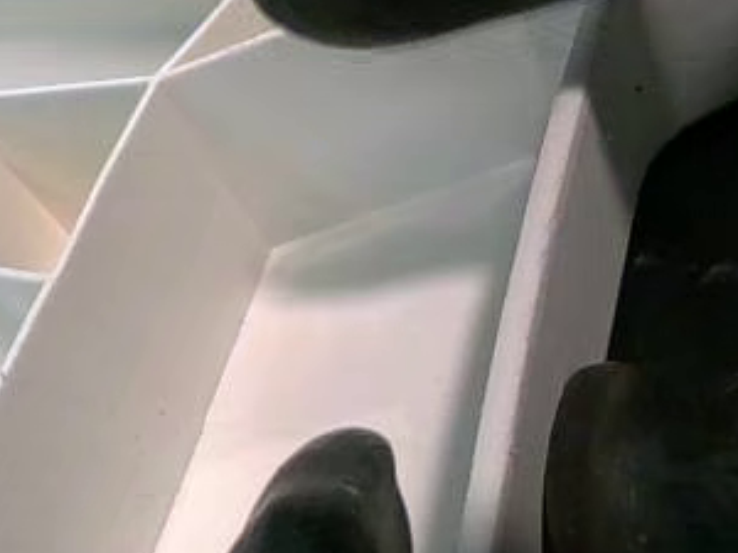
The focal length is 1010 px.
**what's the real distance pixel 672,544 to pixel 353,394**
7.0 centimetres.

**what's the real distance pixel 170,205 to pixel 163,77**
1.8 centimetres.

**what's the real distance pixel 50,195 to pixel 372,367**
5.8 centimetres.

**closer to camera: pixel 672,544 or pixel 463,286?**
Pixel 672,544.

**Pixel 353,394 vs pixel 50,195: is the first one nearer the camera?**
Yes.

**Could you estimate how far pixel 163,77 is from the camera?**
13.8 centimetres.

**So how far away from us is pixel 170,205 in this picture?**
13.7 centimetres.

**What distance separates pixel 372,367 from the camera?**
13.5 centimetres.

